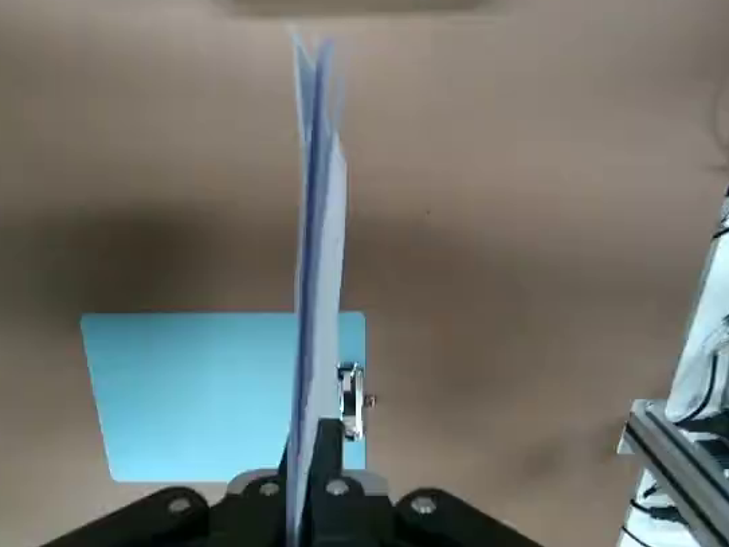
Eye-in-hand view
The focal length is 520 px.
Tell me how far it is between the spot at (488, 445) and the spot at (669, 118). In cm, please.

39.8 centimeters

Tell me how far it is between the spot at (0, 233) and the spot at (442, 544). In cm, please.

58.6 centimeters

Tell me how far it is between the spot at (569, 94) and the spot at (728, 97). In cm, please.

15.2 centimeters

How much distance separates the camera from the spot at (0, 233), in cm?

52.2 centimeters

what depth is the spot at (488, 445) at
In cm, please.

62.0 centimeters

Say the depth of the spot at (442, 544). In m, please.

0.094 meters

